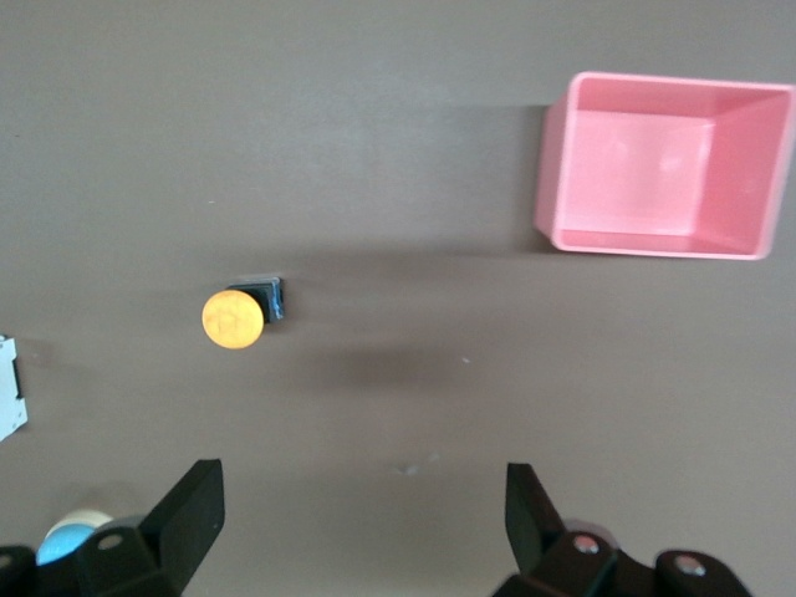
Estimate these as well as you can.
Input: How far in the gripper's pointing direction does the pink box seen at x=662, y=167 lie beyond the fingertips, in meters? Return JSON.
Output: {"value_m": 0.225}
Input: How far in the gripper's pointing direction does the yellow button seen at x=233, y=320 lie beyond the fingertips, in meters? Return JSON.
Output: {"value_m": 0.150}
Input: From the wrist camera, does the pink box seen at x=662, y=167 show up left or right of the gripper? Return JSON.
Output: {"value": "right"}
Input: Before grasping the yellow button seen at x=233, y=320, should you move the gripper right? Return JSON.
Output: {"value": false}
